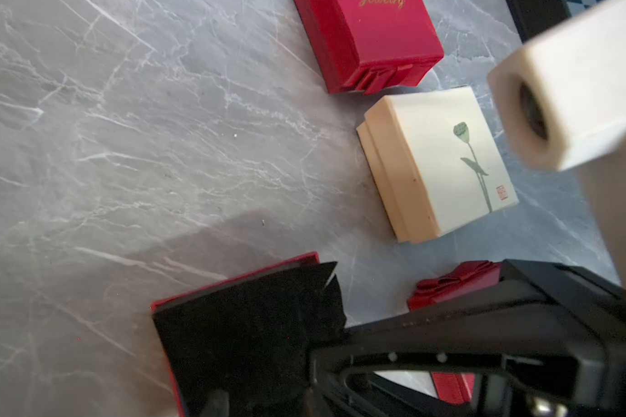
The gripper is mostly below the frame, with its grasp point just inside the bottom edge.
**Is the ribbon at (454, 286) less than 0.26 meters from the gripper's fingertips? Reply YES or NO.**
YES

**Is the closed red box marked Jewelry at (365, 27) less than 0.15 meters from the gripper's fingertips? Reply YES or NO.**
NO

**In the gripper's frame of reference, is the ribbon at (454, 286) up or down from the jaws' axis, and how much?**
down 0.035 meters

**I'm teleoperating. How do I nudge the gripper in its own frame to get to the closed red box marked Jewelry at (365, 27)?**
right 0.062 meters, up 0.109 meters, forward 0.166 meters

